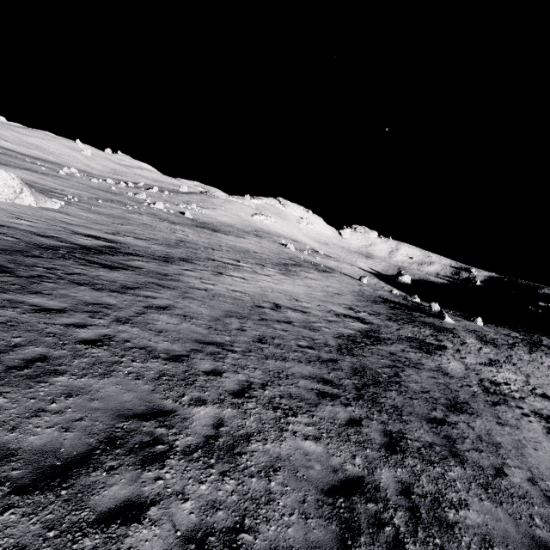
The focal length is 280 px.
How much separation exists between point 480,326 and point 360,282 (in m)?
17.4

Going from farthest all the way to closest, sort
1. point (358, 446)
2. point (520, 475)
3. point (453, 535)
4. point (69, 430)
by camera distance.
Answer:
point (520, 475) > point (358, 446) > point (453, 535) > point (69, 430)

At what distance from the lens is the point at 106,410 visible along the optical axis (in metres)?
5.18

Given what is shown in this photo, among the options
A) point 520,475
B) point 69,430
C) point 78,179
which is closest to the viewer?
point 69,430

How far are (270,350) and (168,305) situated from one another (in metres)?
4.73

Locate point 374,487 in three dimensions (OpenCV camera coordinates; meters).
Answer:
(1.99, 4.26, 5.51)

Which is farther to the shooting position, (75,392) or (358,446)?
(358,446)

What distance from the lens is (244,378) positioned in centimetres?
795

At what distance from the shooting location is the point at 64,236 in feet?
55.3

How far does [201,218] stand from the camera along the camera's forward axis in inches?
2490

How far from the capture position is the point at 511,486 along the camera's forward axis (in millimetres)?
6980

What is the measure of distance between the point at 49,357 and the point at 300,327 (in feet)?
34.9

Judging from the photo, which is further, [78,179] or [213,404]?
[78,179]

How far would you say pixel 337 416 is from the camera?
7621mm

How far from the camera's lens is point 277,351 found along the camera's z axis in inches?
424

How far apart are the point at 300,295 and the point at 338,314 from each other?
3.78 metres

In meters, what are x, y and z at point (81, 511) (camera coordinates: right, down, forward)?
(-2.42, 2.95, 3.43)

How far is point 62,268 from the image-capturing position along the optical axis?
11.7 metres

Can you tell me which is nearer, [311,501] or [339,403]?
[311,501]

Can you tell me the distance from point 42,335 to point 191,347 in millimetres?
3731

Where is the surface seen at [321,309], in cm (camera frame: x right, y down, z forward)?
(348, 259, 2045)

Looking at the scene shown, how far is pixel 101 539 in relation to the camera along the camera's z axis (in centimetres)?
322

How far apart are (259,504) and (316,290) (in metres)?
24.5
